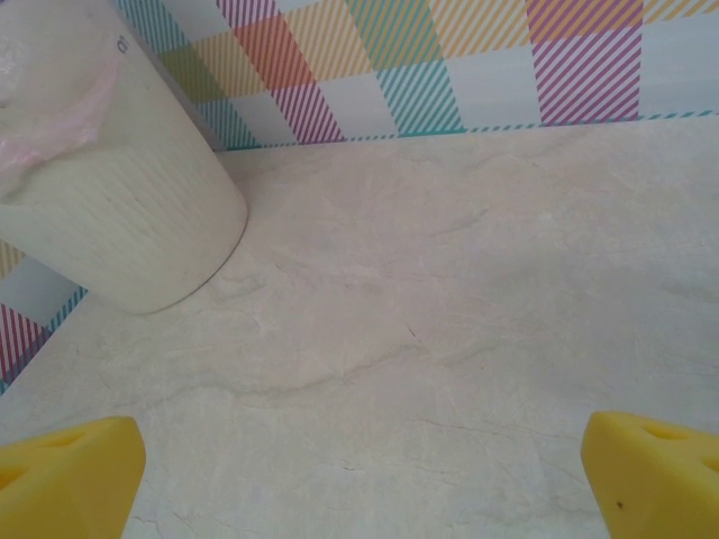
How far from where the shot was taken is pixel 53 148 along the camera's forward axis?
0.361 meters

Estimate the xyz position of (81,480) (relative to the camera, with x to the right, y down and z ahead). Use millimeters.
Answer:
(-47, 36, 74)

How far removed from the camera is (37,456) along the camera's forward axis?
7.2 cm

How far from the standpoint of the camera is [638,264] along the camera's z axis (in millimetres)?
316

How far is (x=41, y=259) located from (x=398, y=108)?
0.434 meters

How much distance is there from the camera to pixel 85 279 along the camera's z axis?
48.3 centimetres

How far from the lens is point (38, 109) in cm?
34.4

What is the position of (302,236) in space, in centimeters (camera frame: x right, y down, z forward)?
(-5.8, -3.9, 50.2)

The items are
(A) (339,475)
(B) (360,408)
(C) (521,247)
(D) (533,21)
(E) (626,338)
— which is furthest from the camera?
(D) (533,21)

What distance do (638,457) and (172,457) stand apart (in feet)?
1.296

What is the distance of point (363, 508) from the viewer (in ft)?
0.958

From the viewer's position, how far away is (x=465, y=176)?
1.474 ft

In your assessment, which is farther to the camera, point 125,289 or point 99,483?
point 125,289

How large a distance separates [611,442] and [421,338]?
0.271 m

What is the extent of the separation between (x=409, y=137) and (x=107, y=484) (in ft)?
1.667

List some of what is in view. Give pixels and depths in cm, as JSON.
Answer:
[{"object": "bin", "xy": [124, 213], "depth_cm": 42.7}]

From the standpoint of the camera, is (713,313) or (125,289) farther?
(125,289)

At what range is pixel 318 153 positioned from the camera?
0.602 meters
